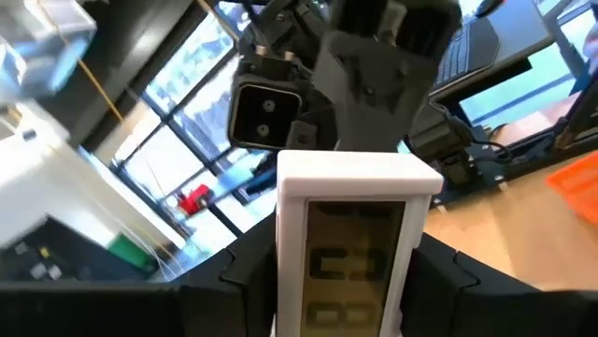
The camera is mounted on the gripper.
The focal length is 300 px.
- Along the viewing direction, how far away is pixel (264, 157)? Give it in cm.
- 213.1cm.
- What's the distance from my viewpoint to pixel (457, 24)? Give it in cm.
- 14.5cm.
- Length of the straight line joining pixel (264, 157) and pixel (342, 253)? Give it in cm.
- 207.9cm.
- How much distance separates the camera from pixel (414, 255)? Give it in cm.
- 7.5cm.
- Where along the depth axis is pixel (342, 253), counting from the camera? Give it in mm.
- 72mm.
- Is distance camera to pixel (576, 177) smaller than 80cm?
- Yes.
